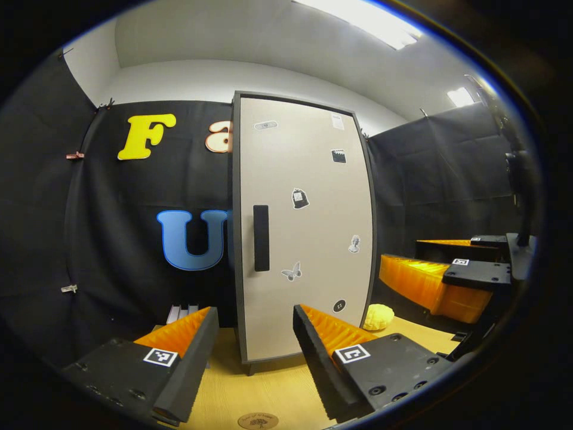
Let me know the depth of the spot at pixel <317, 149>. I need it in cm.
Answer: 47.6
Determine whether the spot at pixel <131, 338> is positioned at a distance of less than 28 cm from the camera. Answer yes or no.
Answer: No.
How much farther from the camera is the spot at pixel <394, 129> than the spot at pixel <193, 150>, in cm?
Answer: 42.1
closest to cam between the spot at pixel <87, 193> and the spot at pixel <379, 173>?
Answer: spot at pixel <87, 193>
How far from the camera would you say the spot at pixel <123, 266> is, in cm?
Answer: 58.8
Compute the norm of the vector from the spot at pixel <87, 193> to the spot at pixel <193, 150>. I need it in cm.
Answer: 60.5
